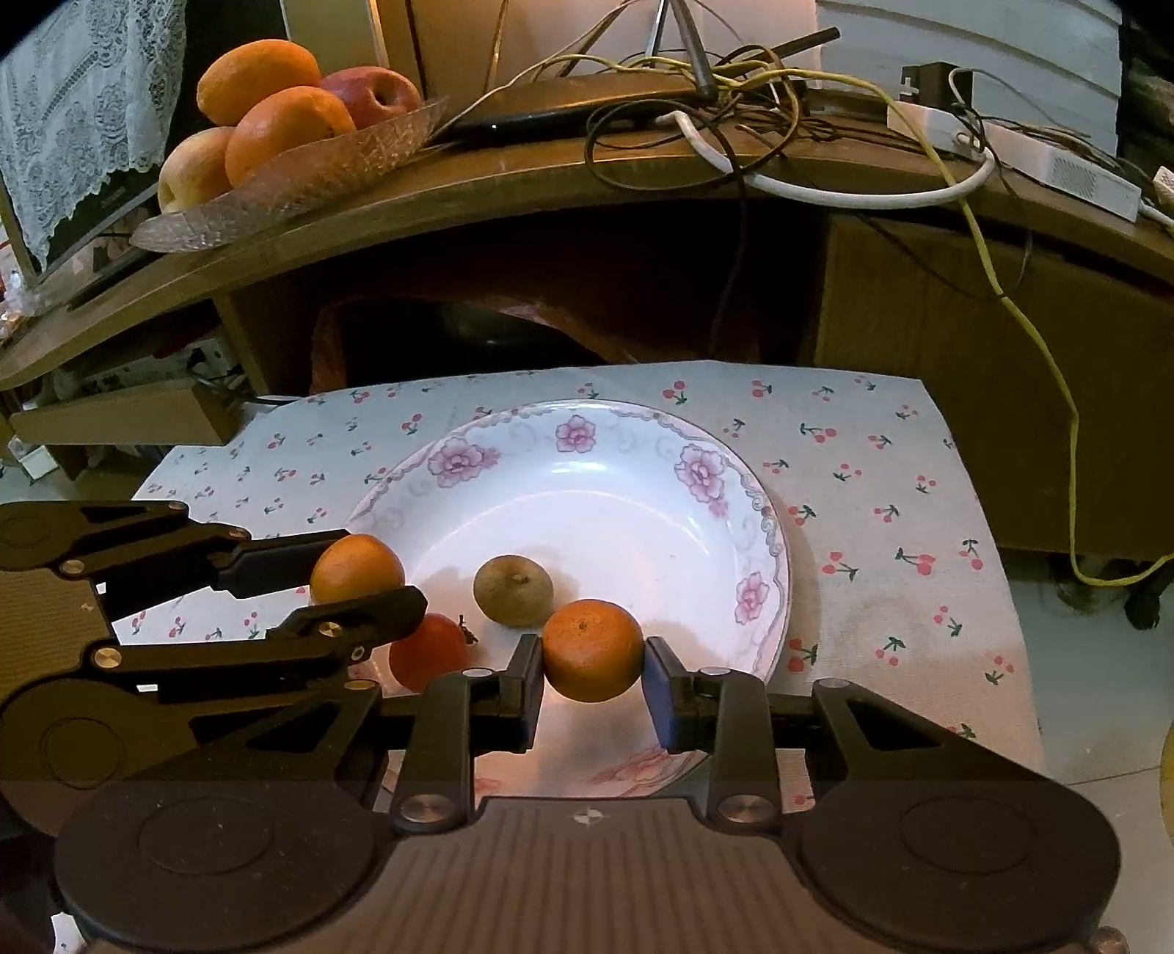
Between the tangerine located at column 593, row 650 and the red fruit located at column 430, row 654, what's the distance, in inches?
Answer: Approx. 2.7 inches.
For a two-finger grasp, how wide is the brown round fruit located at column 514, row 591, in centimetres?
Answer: Approx. 3.0 centimetres.
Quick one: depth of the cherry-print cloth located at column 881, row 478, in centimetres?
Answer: Approx. 23.0 centimetres.
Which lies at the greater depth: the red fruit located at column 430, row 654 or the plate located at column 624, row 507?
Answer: The plate.
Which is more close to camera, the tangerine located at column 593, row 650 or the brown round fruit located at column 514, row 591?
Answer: The tangerine.
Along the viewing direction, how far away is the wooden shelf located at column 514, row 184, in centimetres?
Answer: Approx. 23.3 centimetres.
